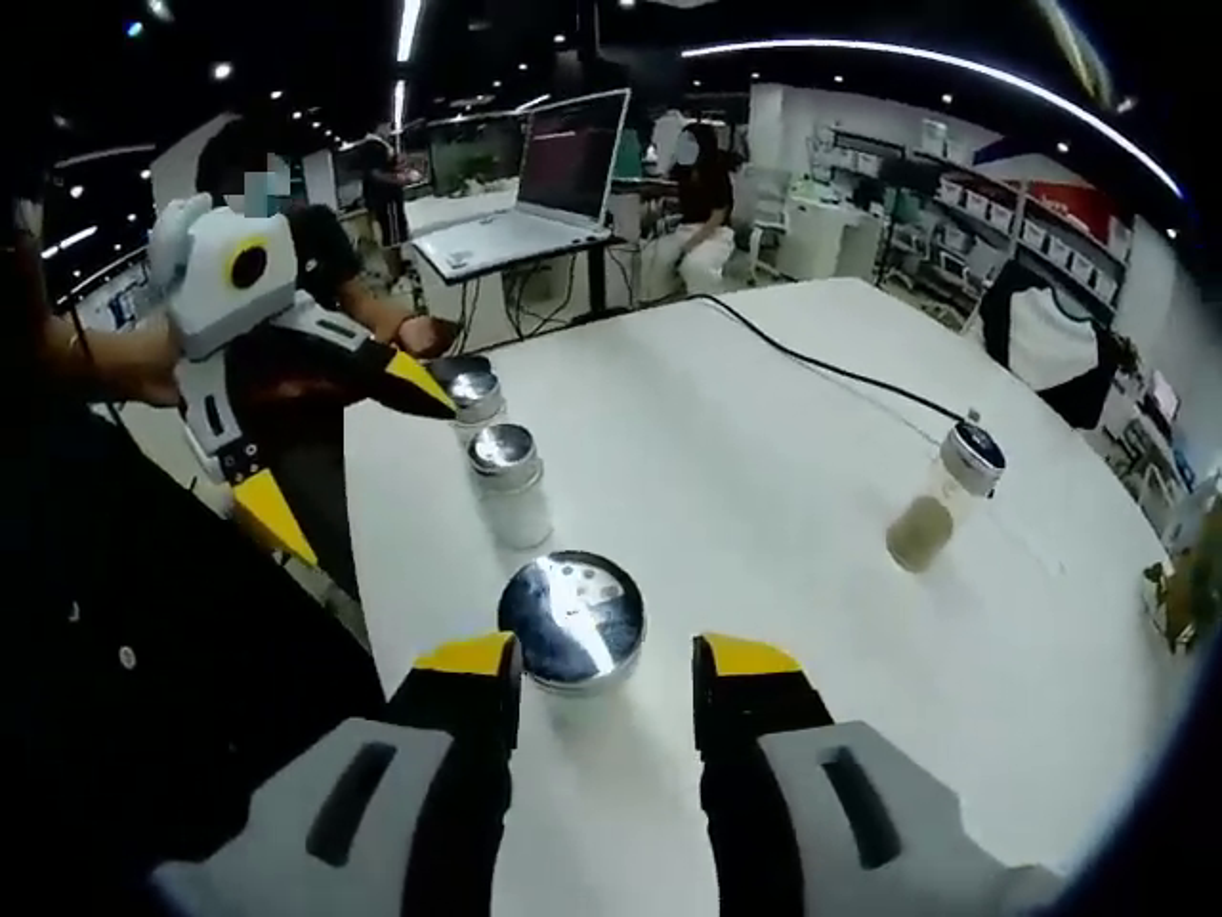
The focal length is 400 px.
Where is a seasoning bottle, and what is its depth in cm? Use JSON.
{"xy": [506, 467], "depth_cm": 23.5}
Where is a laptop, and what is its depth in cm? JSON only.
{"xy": [558, 214], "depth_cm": 60.4}
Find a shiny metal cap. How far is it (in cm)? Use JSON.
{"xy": [478, 396], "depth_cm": 28.9}
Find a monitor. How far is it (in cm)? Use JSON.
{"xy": [575, 134], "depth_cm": 51.2}
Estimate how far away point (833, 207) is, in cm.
243.8
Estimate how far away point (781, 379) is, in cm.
46.2
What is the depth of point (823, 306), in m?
0.659
